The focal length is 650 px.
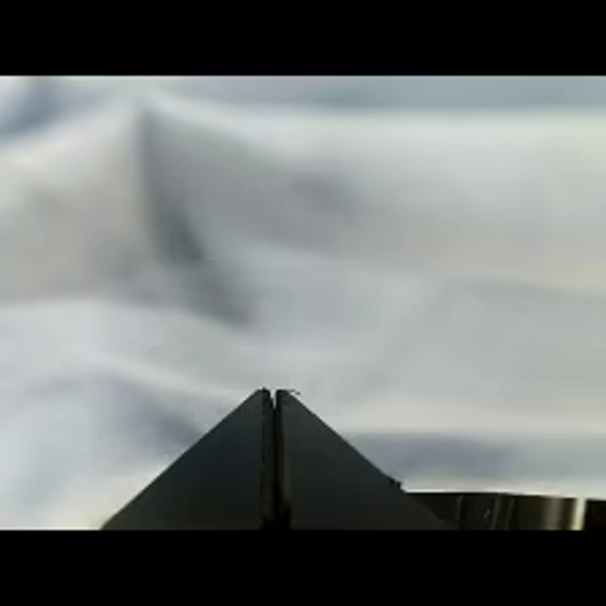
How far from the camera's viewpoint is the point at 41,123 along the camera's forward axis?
0.739 ft

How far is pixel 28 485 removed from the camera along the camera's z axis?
0.232 m

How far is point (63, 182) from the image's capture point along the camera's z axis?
0.235 m

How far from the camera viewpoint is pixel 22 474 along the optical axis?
230mm

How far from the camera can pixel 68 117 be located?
23.4cm

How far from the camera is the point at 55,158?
0.231 metres
